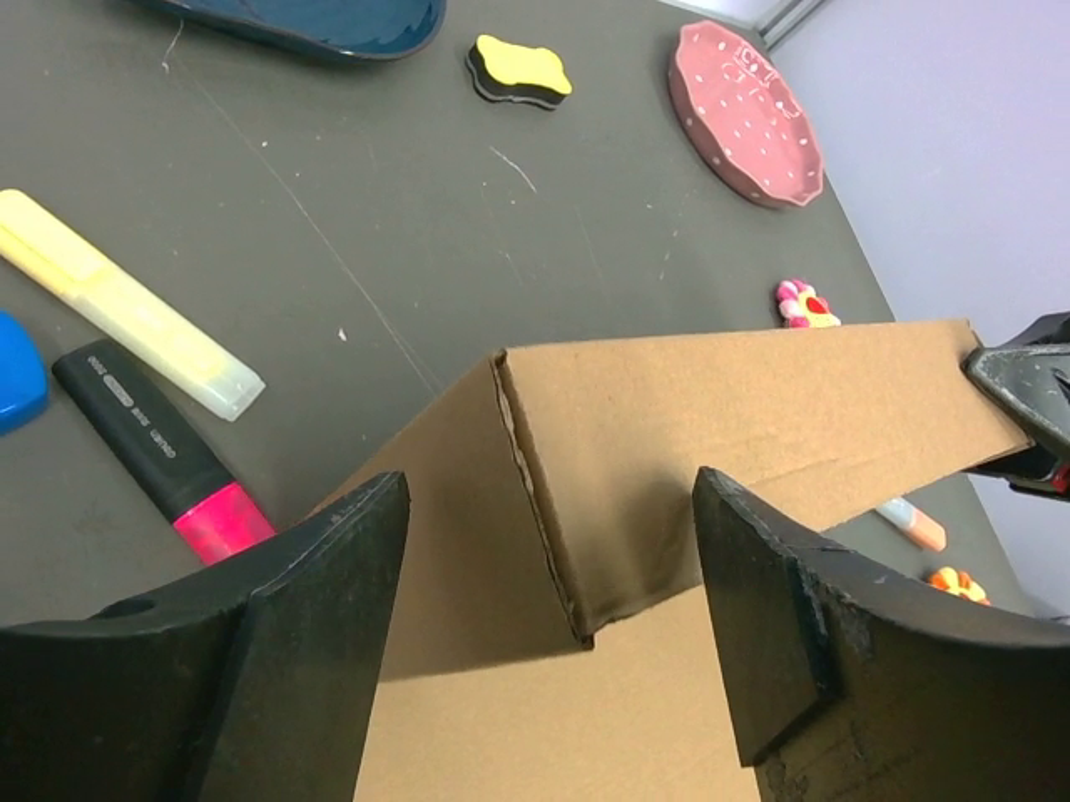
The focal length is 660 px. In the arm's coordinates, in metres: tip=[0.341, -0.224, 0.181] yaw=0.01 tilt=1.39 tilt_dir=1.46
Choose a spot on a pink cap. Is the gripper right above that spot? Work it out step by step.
Pink cap: pixel (224, 525)
Where the gripper would land: (547, 486)
Offset right in the image: about -0.049 m
Offset up in the image: about 0.019 m, after correcting for the viewing angle (in raw pixels, the point is below the landing spot)
Image right, in the arm's axes = (cos(yaw), sin(yaw)) = (cos(0.01), sin(0.01)) = (1.000, 0.010)
Image up, in the arm's axes = (-sin(yaw), cos(yaw)) = (-0.010, 1.000)
Move = offset right * image right + offset up * image up = -0.049 * (1.000, 0.010) + 0.019 * (-0.010, 1.000) = (-0.049, 0.019) m
Target = tip + move = (0.341, -0.224) + (-0.049, 0.019) = (0.292, -0.205) m
Length of the move = sqrt((-0.049)^2 + 0.019^2) = 0.053 m
Lined up (within 0.02 m)? 0.053 >= 0.02, so no
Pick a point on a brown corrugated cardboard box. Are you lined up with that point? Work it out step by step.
Brown corrugated cardboard box: pixel (555, 460)
Where the gripper would land: (547, 486)
Offset right in the image: about -0.009 m
Offset up in the image: about -0.001 m
Image right, in the arm's axes = (cos(yaw), sin(yaw)) = (cos(0.01), sin(0.01)) = (1.000, 0.010)
Image up, in the arm's axes = (-sin(yaw), cos(yaw)) = (-0.010, 1.000)
Move = offset right * image right + offset up * image up = -0.009 * (1.000, 0.010) + (-0.001) * (-0.010, 1.000) = (-0.009, -0.001) m
Target = tip + move = (0.341, -0.224) + (-0.009, -0.001) = (0.332, -0.225) m
Length of the move = sqrt((-0.009)^2 + (-0.001)^2) = 0.009 m
Lined up (within 0.02 m)? 0.009 < 0.02, so yes
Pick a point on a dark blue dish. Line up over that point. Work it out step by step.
Dark blue dish: pixel (325, 29)
Where the gripper would land: (547, 486)
Offset right in the image: about -0.060 m
Offset up in the image: about 0.297 m
Image right, in the arm's axes = (cos(yaw), sin(yaw)) = (cos(0.01), sin(0.01)) = (1.000, 0.010)
Image up, in the arm's axes = (-sin(yaw), cos(yaw)) = (-0.010, 1.000)
Move = offset right * image right + offset up * image up = -0.060 * (1.000, 0.010) + 0.297 * (-0.010, 1.000) = (-0.063, 0.296) m
Target = tip + move = (0.341, -0.224) + (-0.063, 0.296) = (0.278, 0.072) m
Length of the move = sqrt((-0.063)^2 + 0.296^2) = 0.303 m
Lined up before the move (within 0.02 m)? 0.303 >= 0.02, so no
